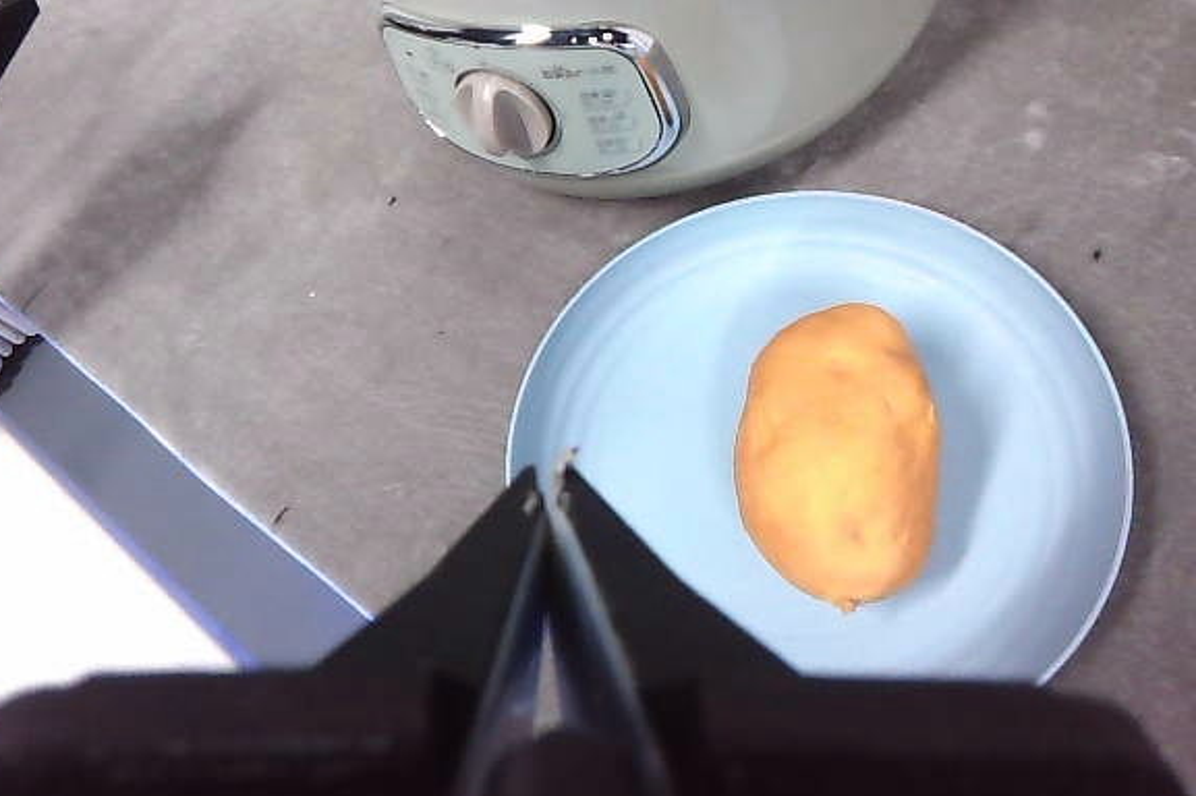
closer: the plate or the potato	the potato
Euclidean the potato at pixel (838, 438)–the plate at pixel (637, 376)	105 mm
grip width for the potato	58 mm
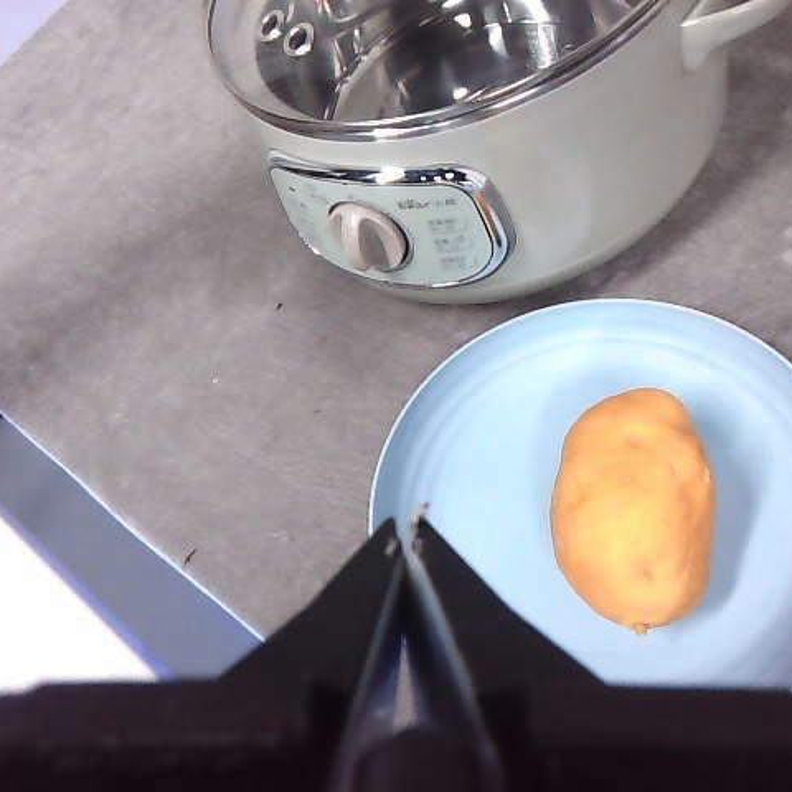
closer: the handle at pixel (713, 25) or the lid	the handle
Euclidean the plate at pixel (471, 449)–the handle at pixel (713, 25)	206 mm
